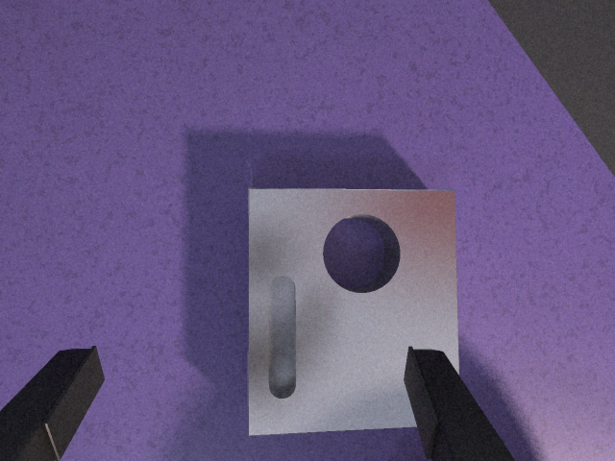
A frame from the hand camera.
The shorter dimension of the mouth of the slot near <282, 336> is 1.1 cm.
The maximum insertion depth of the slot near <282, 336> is 0.8 cm.
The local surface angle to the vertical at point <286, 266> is 90 degrees.
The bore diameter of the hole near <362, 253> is 3.3 cm.
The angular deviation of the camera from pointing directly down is 7 degrees.
